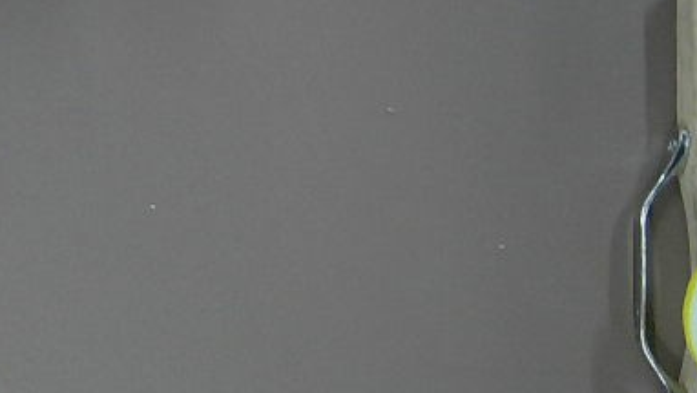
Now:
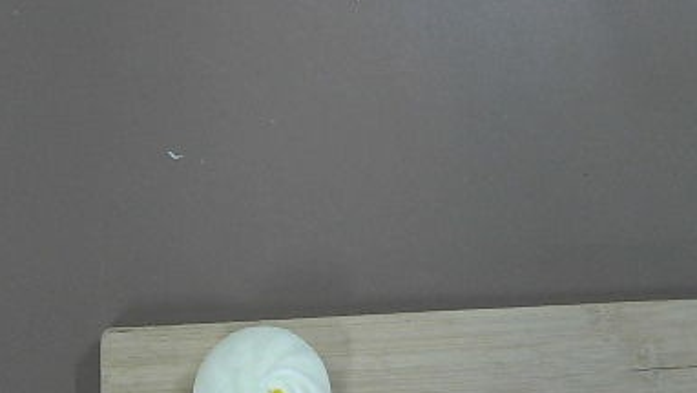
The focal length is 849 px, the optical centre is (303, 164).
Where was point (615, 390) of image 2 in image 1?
out of view
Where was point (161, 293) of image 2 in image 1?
out of view
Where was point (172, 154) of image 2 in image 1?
out of view
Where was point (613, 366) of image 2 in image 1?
out of view
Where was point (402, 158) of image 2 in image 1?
out of view
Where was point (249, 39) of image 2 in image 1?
out of view
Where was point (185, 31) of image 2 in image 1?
out of view
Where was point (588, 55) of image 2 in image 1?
out of view
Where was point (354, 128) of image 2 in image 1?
out of view
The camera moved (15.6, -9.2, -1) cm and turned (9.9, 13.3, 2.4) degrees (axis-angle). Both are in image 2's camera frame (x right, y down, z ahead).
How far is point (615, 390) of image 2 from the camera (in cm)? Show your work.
In image 1: out of view, so can't triangulate
Depth by eye ≈ 41.8 cm
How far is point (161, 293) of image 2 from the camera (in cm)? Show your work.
In image 1: out of view, so can't triangulate
Depth by eye ≈ 39.5 cm
